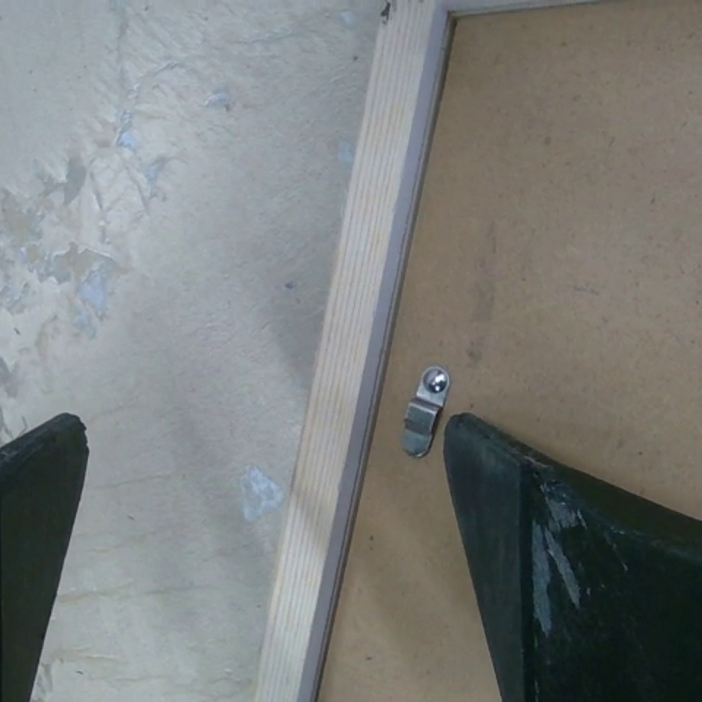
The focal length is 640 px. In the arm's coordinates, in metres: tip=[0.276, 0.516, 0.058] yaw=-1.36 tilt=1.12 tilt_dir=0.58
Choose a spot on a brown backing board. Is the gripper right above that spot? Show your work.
Brown backing board: pixel (641, 303)
Spot straight below the gripper: (321, 425)
Error right in the image ≈ 0.074 m
Error up in the image ≈ 0.027 m
Image right, in the arm's axes = (cos(yaw), sin(yaw)) = (cos(-1.36), sin(-1.36)) = (0.209, -0.978)
Image up, in the arm's axes = (-sin(yaw), cos(yaw)) = (0.978, 0.209)
Move = error right * image right + error up * image up = 0.074 * (0.209, -0.978) + 0.027 * (0.978, 0.209) = (0.042, -0.067) m
Target = tip + move = (0.276, 0.516) + (0.042, -0.067) = (0.318, 0.449) m
Length of the move = sqrt(0.042^2 + (-0.067)^2) = 0.079 m
Lined up (within 0.02 m)? 0.079 >= 0.02, so no
